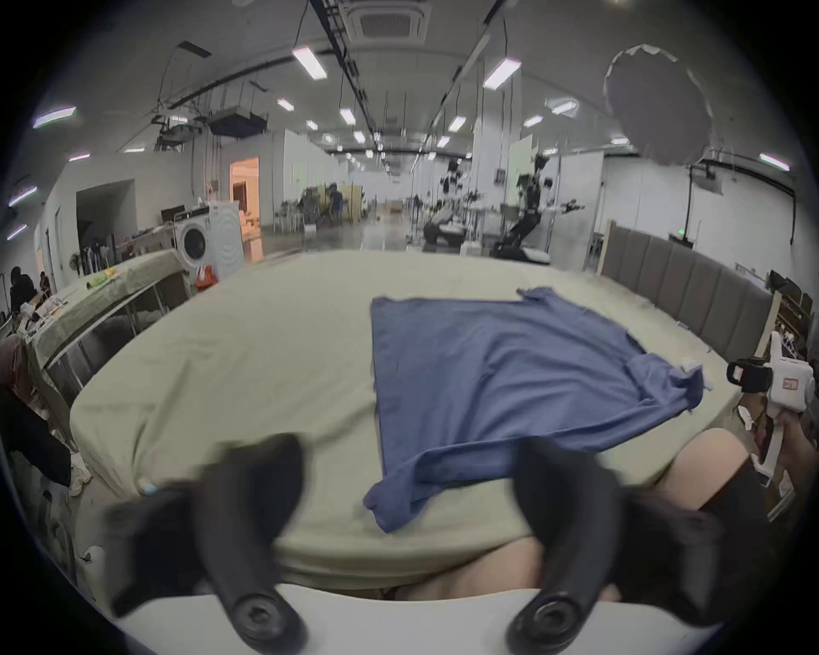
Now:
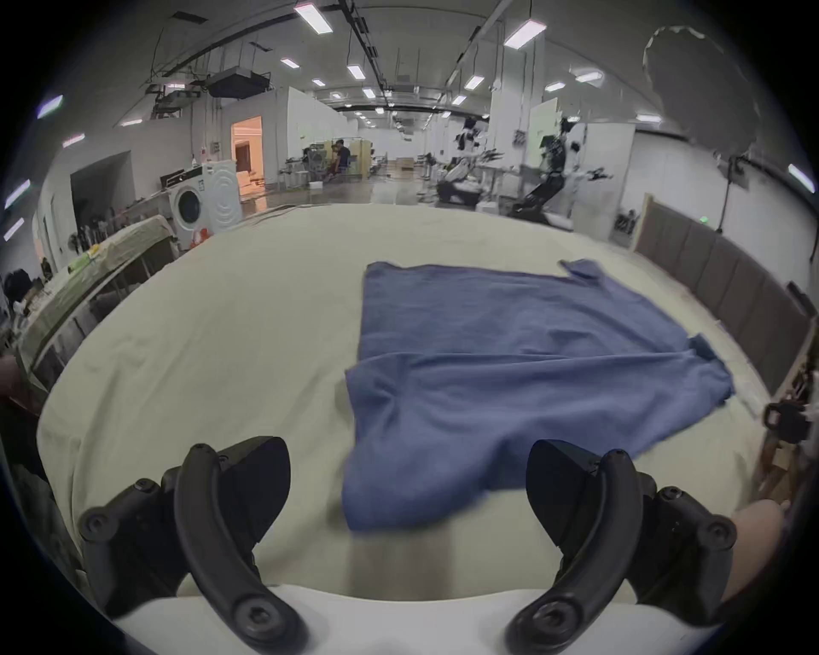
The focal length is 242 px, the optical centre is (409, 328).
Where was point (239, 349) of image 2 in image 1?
[299, 345]
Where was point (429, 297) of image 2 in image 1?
[414, 317]
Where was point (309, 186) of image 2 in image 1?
[303, 229]
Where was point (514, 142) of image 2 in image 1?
[495, 181]
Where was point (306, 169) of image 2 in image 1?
[300, 212]
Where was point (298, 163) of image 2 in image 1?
[293, 207]
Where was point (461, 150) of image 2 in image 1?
[445, 193]
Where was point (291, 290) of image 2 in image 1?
[324, 314]
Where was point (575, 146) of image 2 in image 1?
[548, 182]
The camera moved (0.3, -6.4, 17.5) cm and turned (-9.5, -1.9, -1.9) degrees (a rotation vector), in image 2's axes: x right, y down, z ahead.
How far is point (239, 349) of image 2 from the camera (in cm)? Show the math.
Match in image 1: (299, 345)
Lens distortion: too large to triangulate
Depth by eye ~ 21.1 cm
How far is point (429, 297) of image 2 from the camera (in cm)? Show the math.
Match in image 1: (414, 317)
Lens distortion: small
Without the rotation = (414, 317) rotated by (9.5, 1.9, 1.9) degrees = (423, 276)
Shift in y = 276 - 297 = -21 px
Pixels from centre = 276 - 328 = -52 px
Depth = (focal length * move down - pixels from centre * move ahead) / shift = (242 * (-6.4) - (-52) * 17.5) / (-21) = (-1548.8 - (-910)) / (-21) = -638.8 / (-21) = 30.4 cm
